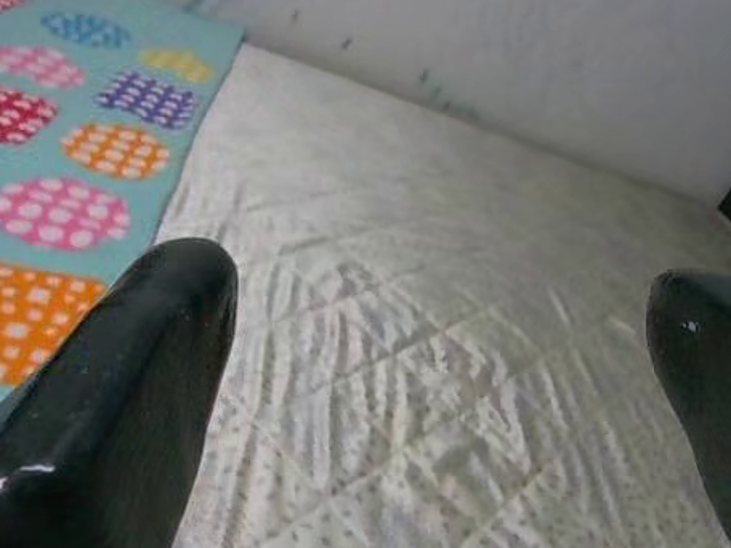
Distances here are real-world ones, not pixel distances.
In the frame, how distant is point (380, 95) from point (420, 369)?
820mm

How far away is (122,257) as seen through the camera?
0.67 metres

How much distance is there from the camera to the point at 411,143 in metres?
1.21

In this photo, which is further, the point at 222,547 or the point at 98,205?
the point at 98,205

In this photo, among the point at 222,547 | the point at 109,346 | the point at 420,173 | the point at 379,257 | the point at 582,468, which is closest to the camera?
the point at 109,346

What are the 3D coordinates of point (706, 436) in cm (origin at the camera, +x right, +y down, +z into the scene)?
(4.6, 2.2, 8.5)

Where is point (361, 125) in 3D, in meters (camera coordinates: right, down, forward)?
(-0.006, -0.273, 1.193)

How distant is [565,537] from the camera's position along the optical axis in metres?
0.58

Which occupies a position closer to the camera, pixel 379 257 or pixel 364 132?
pixel 379 257

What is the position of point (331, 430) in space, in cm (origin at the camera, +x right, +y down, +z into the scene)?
(-3.0, 13.9, 59.3)

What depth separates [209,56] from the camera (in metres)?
1.16

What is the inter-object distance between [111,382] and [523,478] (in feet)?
2.01

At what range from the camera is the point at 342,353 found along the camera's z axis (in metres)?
0.68

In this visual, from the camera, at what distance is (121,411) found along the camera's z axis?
0.07m

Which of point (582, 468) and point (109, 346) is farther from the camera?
point (582, 468)

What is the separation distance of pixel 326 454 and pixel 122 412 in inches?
20.62

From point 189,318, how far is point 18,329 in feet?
1.80

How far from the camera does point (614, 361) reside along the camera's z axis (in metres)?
0.85

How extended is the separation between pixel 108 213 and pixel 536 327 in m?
0.53

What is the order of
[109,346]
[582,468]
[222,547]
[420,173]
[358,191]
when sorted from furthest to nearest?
[420,173] > [358,191] > [582,468] > [222,547] > [109,346]

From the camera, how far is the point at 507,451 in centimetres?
64.5

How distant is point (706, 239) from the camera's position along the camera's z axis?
1368mm

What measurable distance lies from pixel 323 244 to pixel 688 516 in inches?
20.00
